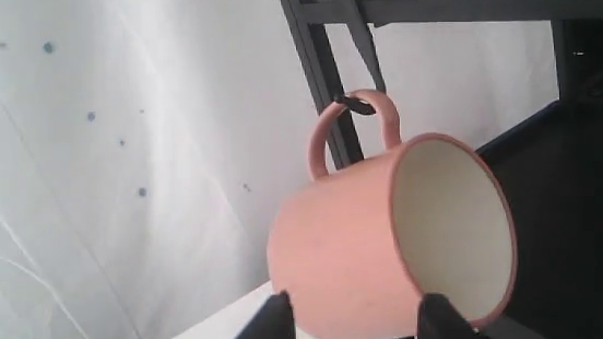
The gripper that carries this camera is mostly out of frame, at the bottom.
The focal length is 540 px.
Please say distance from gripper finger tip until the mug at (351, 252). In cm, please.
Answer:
10.1 cm
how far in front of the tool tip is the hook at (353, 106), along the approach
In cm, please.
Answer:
14.6 cm
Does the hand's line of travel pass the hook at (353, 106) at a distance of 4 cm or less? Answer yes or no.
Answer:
Yes
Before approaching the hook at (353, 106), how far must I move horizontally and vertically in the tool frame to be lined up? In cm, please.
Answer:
0.1 cm right; 2.0 cm up
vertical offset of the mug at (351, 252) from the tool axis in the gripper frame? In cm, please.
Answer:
3.0 cm down
